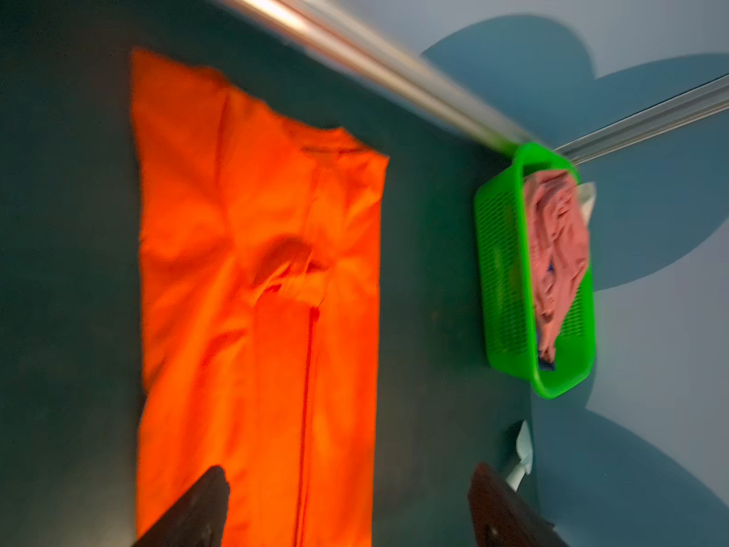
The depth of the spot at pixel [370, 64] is 32.9 cm.
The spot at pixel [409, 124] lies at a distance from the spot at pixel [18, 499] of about 54.9 cm.
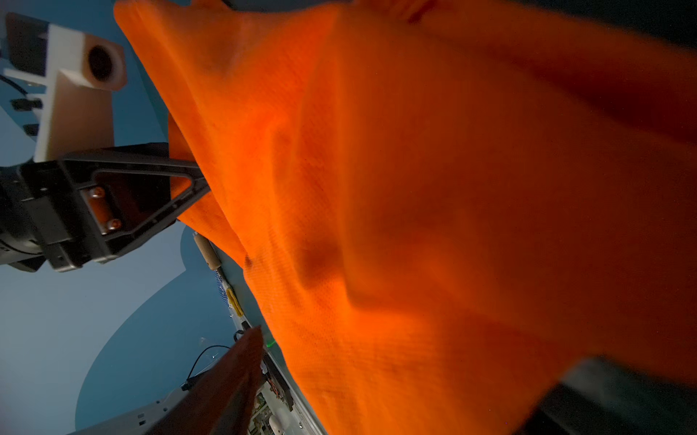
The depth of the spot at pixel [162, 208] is 16.0 cm.
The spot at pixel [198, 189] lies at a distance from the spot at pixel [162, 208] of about 2.4 cm.
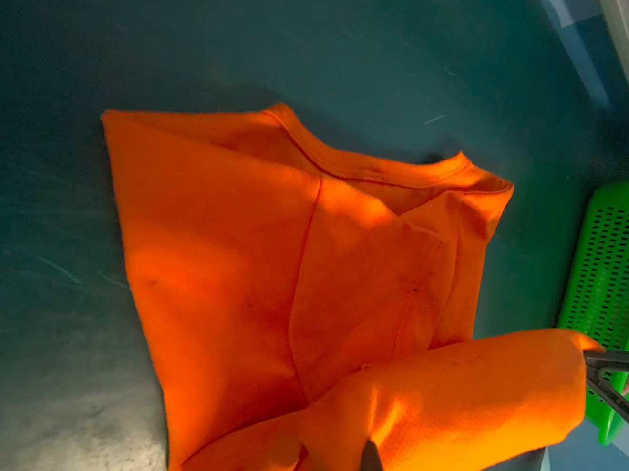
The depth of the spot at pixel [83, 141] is 12.4 cm.
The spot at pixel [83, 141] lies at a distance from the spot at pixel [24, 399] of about 8.9 cm.
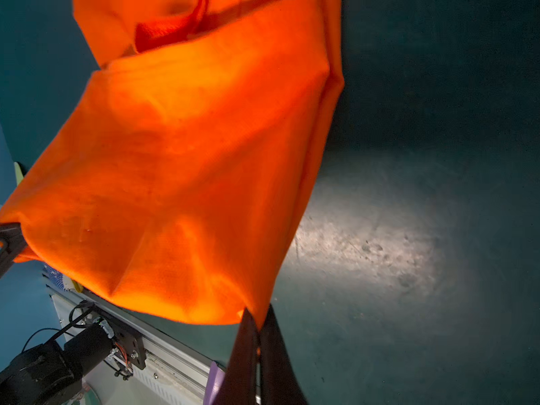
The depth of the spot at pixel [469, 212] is 14.1 cm.
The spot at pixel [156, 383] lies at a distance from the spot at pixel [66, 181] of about 39.8 cm.
